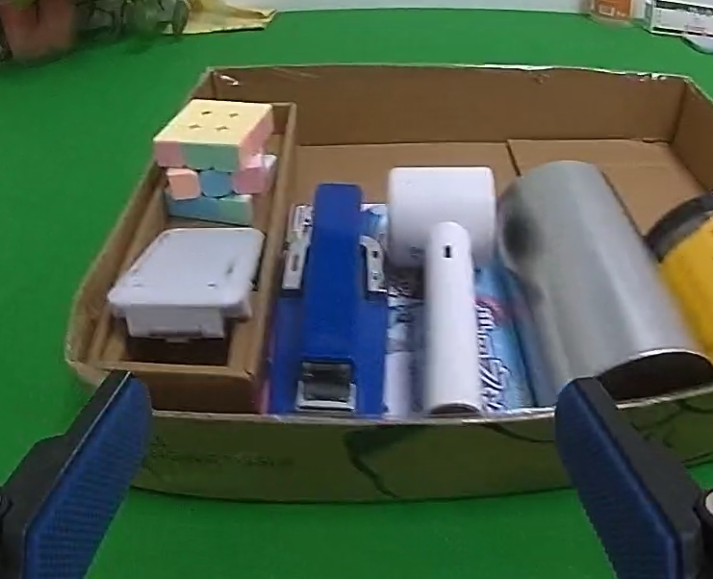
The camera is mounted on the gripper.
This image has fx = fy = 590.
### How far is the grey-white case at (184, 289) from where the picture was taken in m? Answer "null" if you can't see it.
0.252 metres.

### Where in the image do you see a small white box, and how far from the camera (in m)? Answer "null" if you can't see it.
(699, 22), 0.796 metres

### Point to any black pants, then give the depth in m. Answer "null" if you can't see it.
null

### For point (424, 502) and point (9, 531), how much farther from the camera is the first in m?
0.197 metres.

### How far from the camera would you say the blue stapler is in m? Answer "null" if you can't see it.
0.284 metres.

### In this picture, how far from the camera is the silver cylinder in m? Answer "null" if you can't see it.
0.264 metres.

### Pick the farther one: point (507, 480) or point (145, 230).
Point (145, 230).

